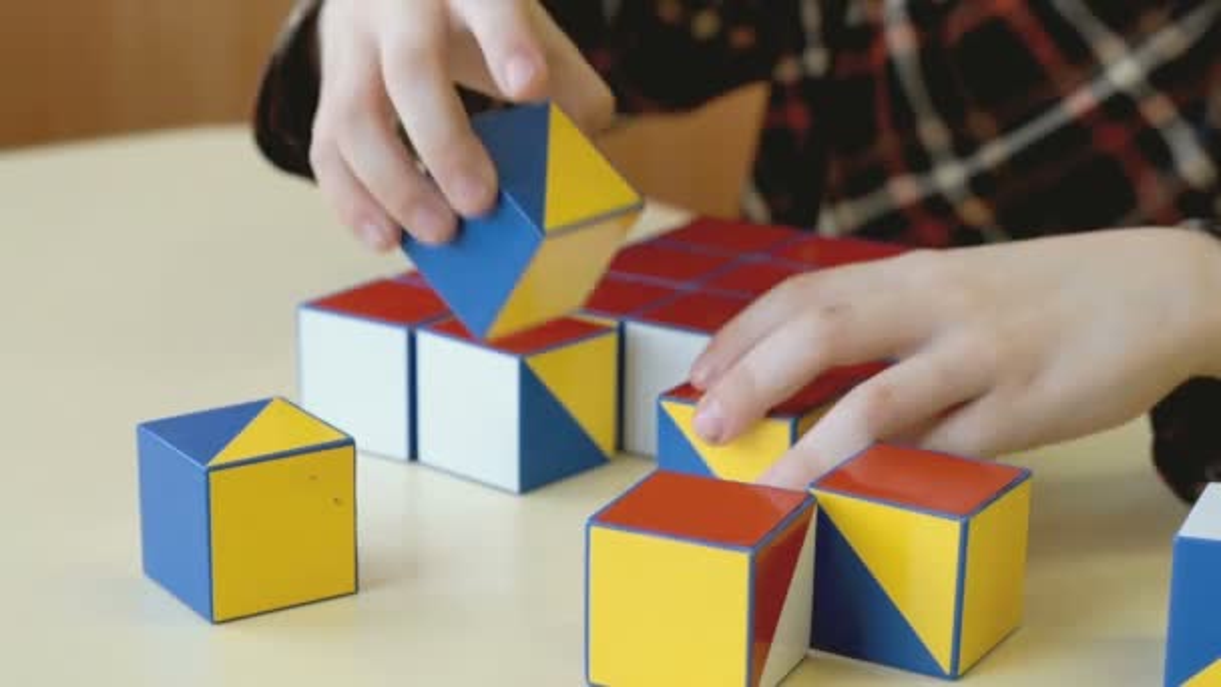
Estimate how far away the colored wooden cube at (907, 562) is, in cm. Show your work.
Endpoints: (920, 449), (920, 674)
True span ≈ 5.4 cm
Span in pixels = 674 − 449 = 225 px
Focal length ≈ 2800 px
Distance from the camera = focal length × true span / span in pixels = 2800 × 5.4 / 225 = 67.2 cm
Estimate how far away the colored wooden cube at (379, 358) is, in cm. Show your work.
Endpoints: (385, 278), (386, 457)
True span ≈ 5.2 cm
Span in pixels = √((386 − 385)² + (457 − 278)²) = 179 px
Distance from the camera = focal length × true span / span in pixels = 2800 × 5.2 / 179 = 81.3 cm
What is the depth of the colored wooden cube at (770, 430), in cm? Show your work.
Endpoints: (659, 396), (878, 372)
True span ≈ 5.9 cm
Span in pixels = √((878 − 659)² + (396 − 372)²) = 220 px
Distance from the camera = focal length × true span / span in pixels = 2800 × 5.9 / 220 = 75.1 cm
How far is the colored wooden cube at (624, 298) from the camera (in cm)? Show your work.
Endpoints: (584, 309), (674, 292)
True span ≈ 2.7 cm
Span in pixels = √((674 − 584)² + (309 − 292)²) = 92 px
Distance from the camera = focal length × true span / span in pixels = 2800 × 2.7 / 92 = 82.2 cm
